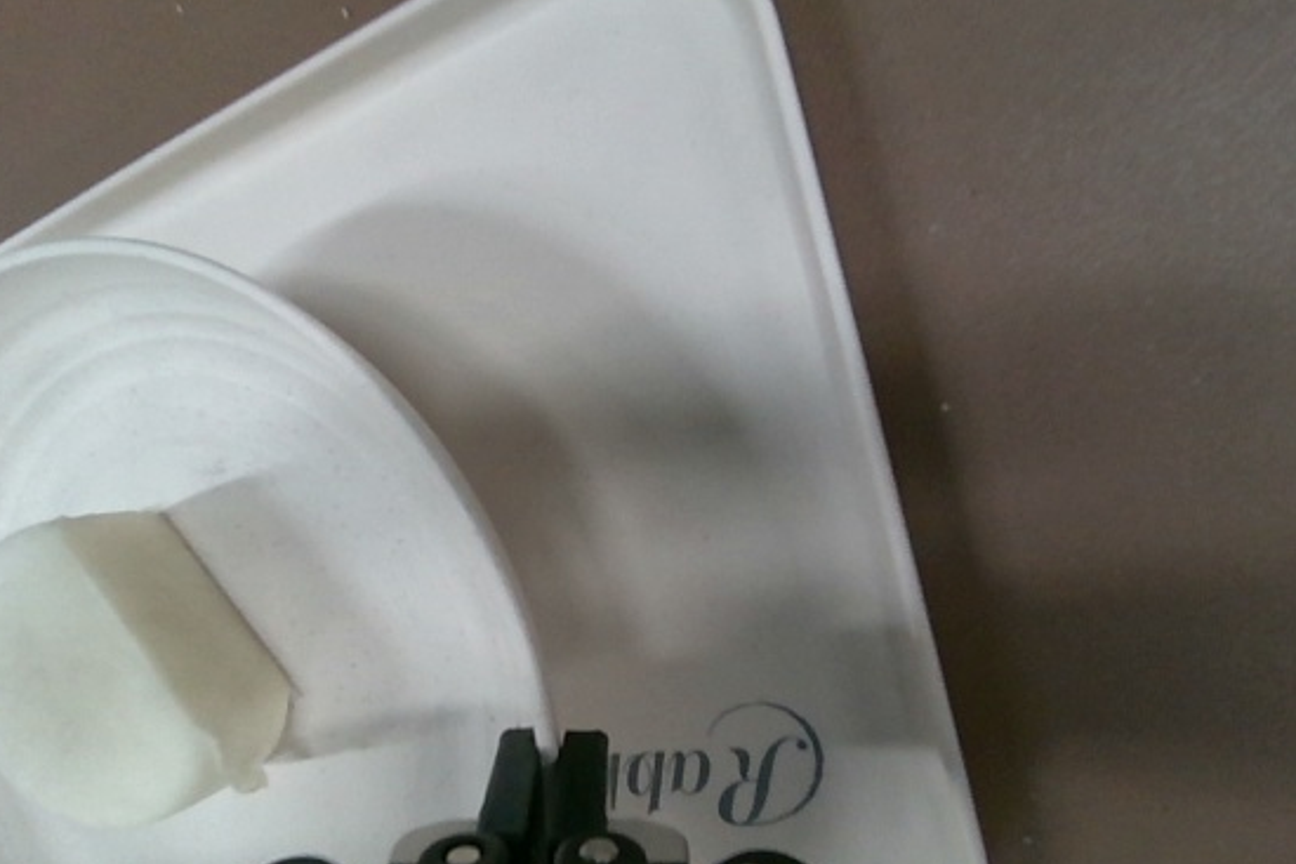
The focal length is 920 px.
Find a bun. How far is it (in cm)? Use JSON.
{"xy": [111, 669], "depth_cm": 17.6}
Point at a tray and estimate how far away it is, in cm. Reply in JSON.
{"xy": [630, 234], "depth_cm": 18.4}
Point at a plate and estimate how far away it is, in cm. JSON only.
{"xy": [234, 399], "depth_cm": 19.3}
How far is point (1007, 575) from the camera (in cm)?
16.5
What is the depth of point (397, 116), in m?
0.20
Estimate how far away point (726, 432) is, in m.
0.18
